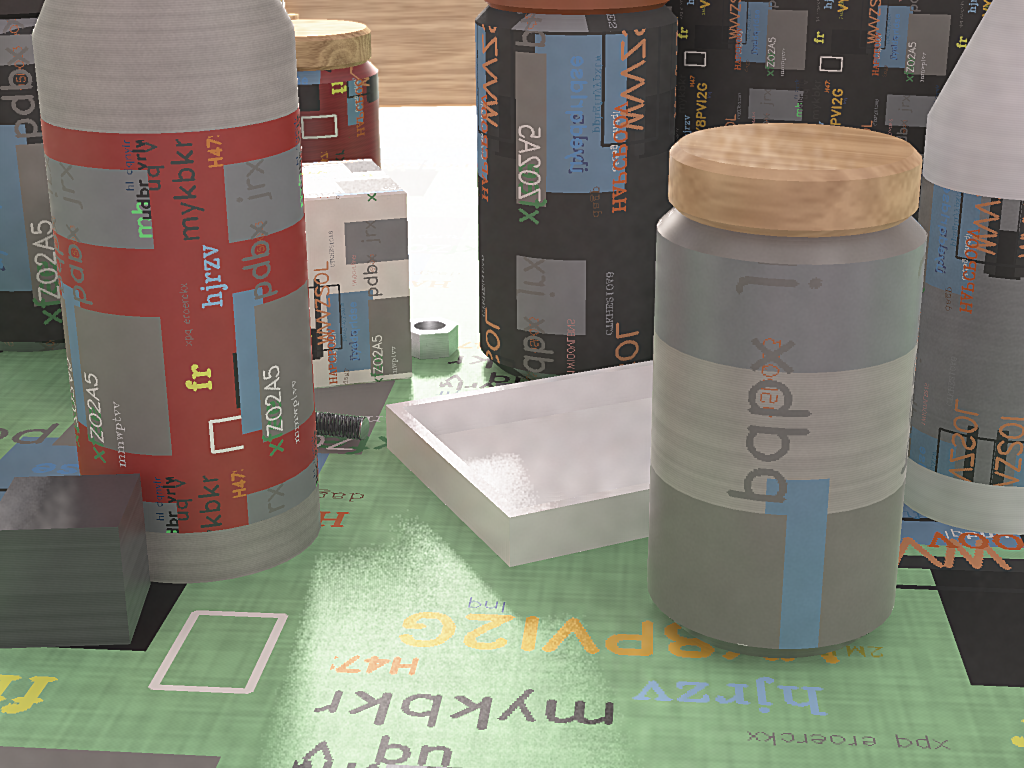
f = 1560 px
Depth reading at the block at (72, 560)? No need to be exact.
Around 15 inches.
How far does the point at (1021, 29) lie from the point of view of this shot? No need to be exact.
Around 16 inches.
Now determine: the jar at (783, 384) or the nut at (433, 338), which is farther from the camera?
The nut.
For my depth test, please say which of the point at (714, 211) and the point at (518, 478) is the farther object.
The point at (518, 478).
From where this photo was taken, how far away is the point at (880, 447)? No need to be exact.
Around 14 inches.
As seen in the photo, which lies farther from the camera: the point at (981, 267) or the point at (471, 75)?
The point at (471, 75).
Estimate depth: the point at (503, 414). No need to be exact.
Around 21 inches.
